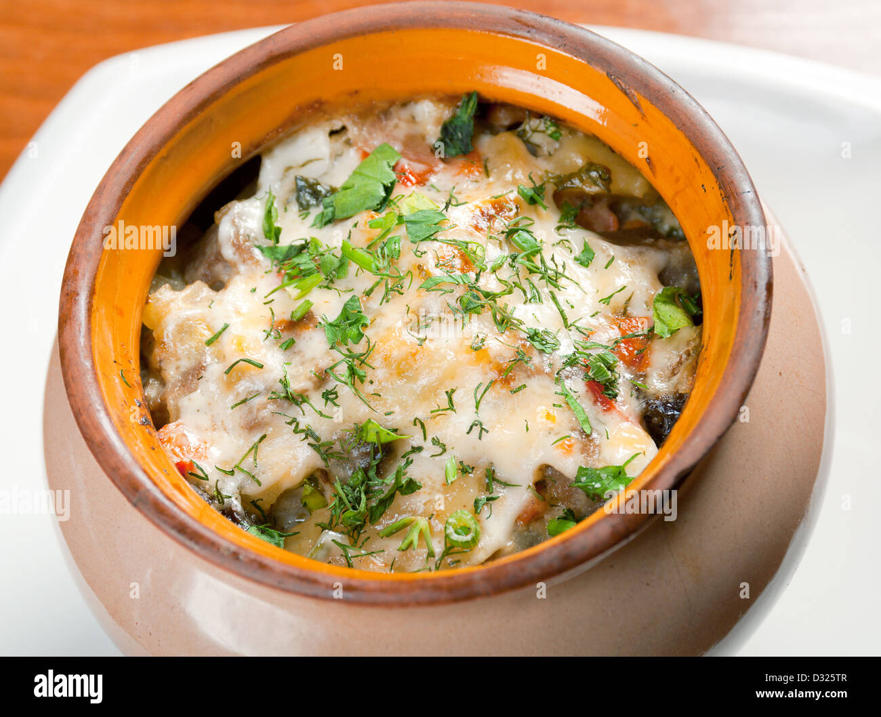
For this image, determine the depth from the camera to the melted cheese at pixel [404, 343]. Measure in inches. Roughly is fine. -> 8 in.
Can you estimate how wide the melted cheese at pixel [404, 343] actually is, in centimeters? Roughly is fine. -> 7 cm.
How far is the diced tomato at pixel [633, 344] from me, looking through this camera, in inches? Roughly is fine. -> 8 in.
